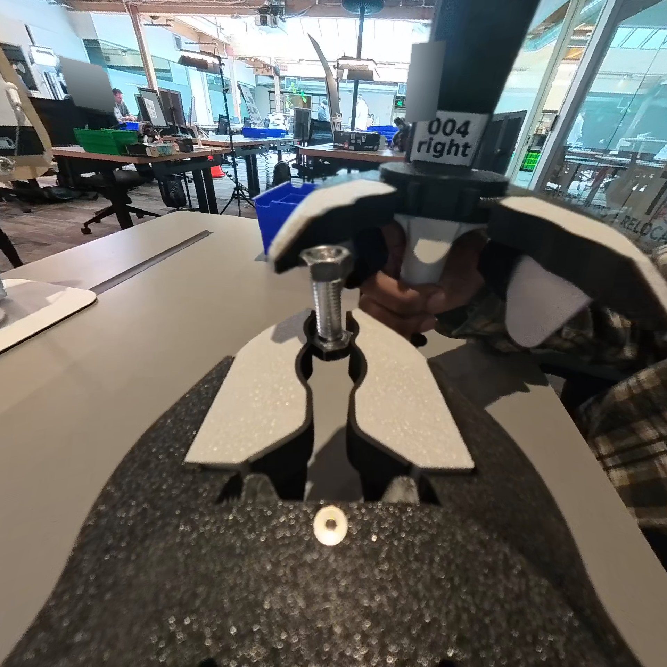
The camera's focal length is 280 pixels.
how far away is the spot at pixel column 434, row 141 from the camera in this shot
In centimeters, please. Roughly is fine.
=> 17
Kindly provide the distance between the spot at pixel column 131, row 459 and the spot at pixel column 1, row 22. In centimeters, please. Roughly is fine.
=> 818
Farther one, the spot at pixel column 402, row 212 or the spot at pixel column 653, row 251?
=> spot at pixel column 653, row 251
